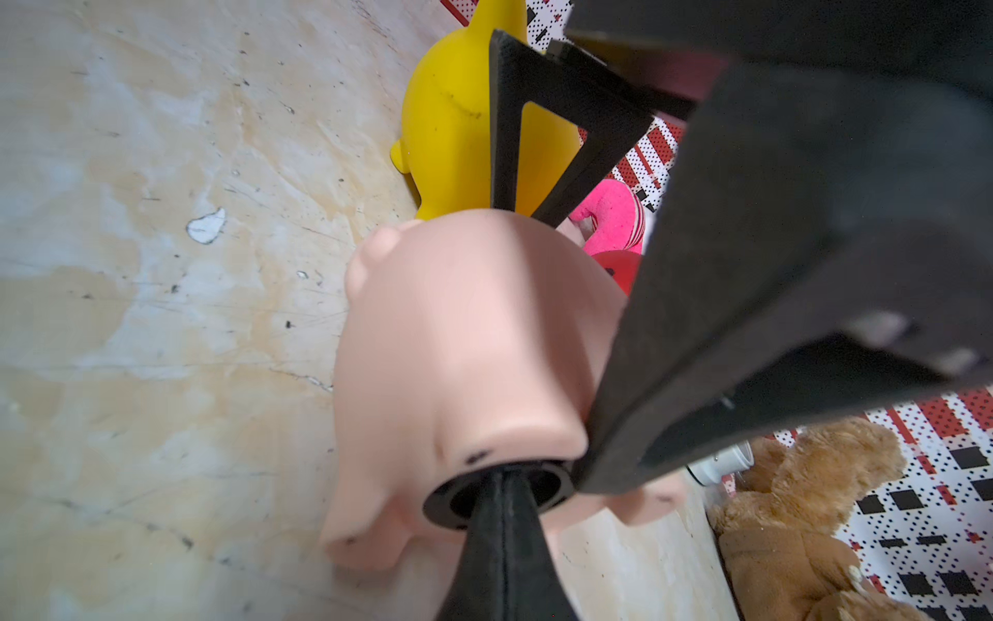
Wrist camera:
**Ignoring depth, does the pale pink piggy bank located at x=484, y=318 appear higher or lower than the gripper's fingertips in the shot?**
Higher.

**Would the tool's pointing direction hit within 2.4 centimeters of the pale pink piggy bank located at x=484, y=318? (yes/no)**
No.

